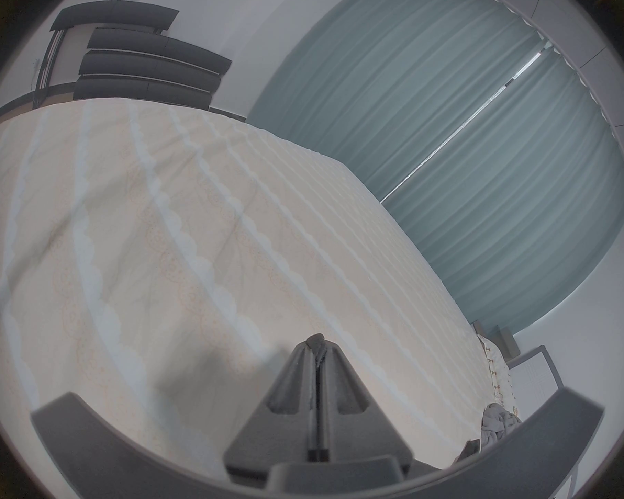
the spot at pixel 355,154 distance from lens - 126 centimeters
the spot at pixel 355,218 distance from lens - 46 centimeters
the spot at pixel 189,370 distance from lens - 8 centimeters
